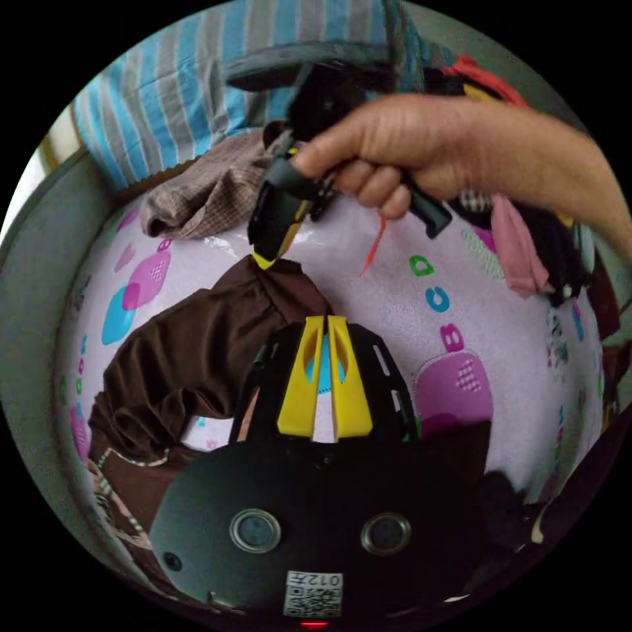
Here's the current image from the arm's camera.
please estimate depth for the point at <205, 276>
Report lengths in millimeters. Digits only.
265
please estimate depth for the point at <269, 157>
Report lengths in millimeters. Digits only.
268
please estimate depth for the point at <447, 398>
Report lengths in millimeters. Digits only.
192
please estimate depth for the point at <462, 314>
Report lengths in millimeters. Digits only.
235
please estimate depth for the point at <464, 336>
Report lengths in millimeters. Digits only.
222
